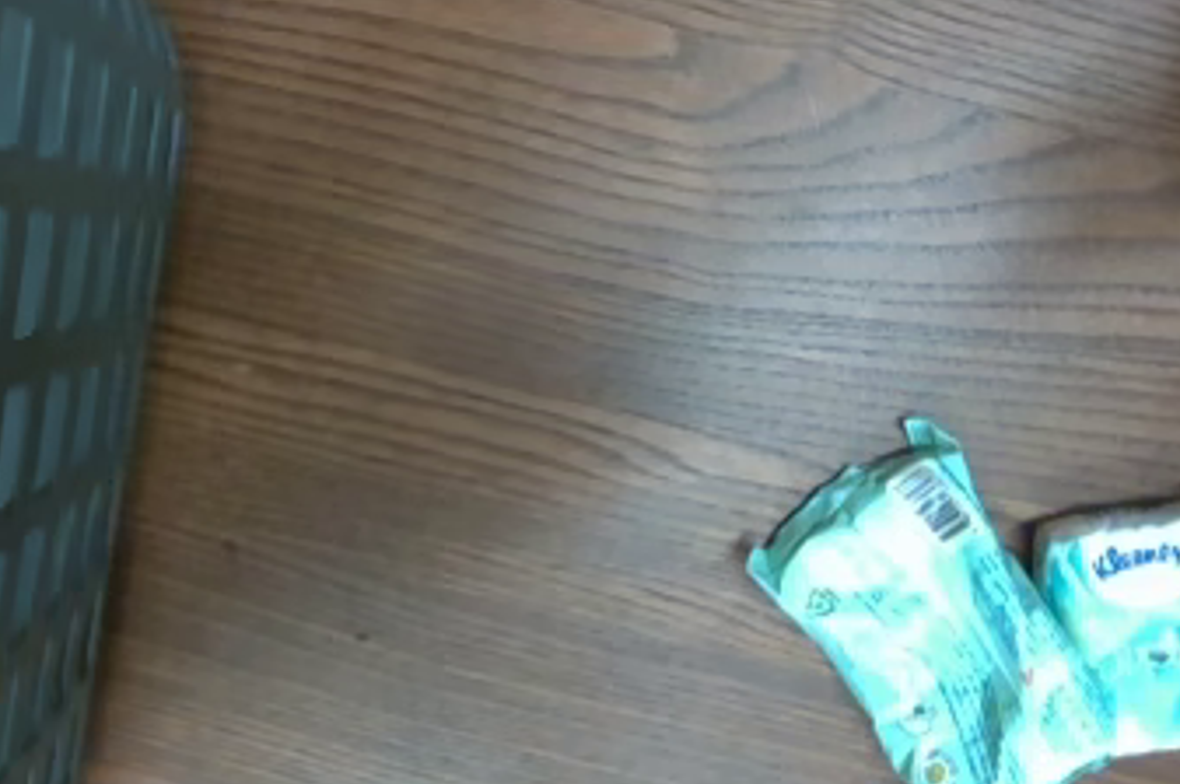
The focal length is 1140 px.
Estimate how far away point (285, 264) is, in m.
0.369
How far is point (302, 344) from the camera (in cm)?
37.3
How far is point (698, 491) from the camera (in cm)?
37.8
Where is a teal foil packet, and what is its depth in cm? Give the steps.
Pixel: (887, 572)
Endpoints: (857, 694), (1024, 579)
Apparent span = √((1024 − 857)² + (694 − 579)²) = 203 px
True span ≈ 6.4 cm
Distance = focal length × true span ÷ apparent span = 1140 × 6.4 ÷ 203 = 35.9 cm
